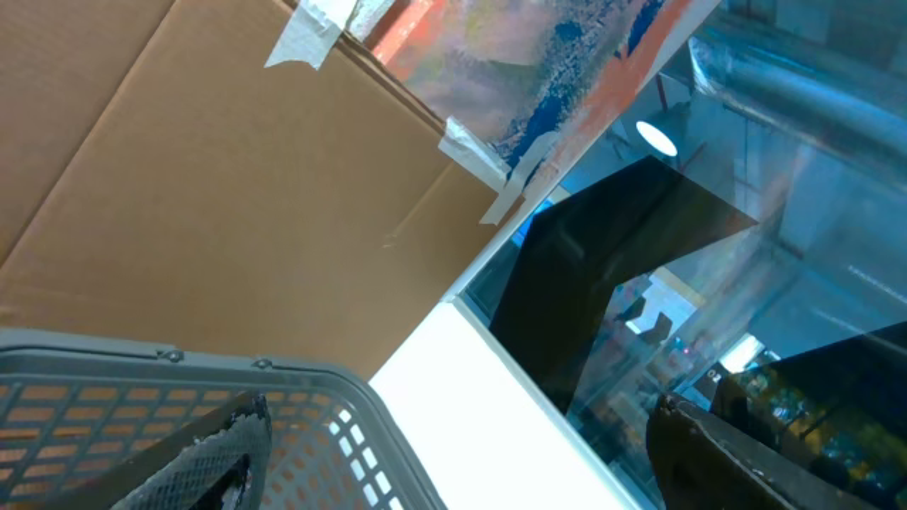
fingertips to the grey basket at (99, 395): 43.3 centimetres
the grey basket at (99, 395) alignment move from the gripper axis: 30.6 centimetres to the left / 20.7 centimetres down
